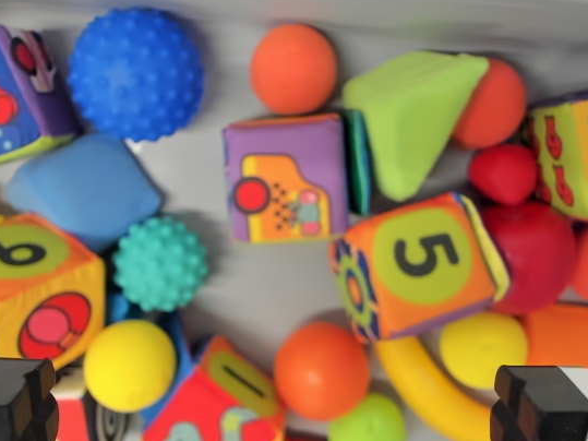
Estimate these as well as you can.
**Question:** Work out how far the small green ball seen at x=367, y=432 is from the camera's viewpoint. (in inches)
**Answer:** 16.3 inches

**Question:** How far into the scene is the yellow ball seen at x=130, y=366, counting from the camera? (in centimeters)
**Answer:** 36.9 centimeters

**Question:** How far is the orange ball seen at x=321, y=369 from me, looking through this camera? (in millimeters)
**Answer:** 392 millimeters

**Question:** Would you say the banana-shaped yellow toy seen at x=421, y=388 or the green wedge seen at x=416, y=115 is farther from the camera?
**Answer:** The banana-shaped yellow toy

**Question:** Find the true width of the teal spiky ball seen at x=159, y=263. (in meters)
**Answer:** 0.066 meters

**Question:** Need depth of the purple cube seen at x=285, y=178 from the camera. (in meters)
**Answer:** 0.346 meters

